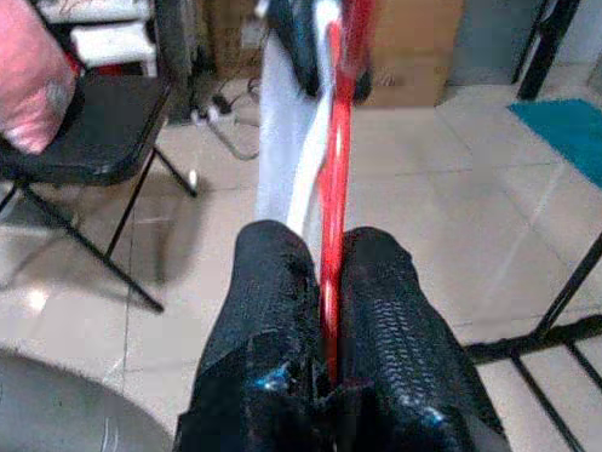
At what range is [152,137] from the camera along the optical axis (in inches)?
39.20

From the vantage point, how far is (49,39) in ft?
2.929

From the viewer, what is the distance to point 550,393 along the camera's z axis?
1.049m

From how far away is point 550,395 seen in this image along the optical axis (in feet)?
3.435

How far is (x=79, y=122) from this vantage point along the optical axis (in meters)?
0.973

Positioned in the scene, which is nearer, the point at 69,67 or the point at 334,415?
the point at 334,415

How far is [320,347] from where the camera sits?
6.9 centimetres

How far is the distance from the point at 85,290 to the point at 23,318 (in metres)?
0.146

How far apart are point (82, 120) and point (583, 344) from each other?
1.217 m

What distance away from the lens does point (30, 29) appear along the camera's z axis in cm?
84.5

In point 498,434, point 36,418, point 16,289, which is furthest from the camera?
point 16,289

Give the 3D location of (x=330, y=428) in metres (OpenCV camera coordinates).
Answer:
(0.004, 0.026, 0.065)

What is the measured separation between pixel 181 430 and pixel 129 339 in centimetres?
111.2

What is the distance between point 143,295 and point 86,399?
76.4 centimetres

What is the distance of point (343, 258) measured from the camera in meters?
0.085

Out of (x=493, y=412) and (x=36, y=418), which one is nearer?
(x=493, y=412)

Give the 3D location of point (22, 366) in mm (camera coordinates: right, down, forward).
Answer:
(-186, 94, 321)
